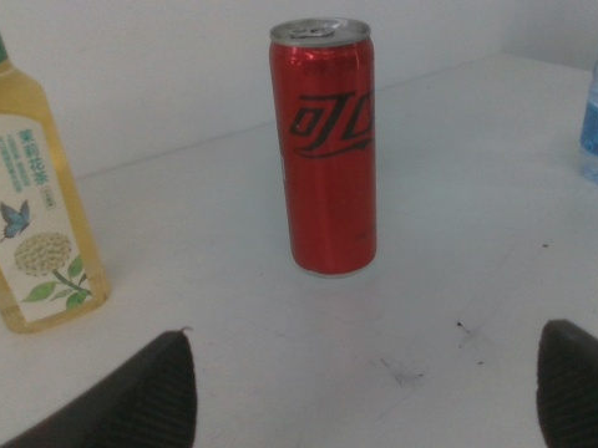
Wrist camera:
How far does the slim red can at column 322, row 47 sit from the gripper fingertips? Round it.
roughly 20 cm

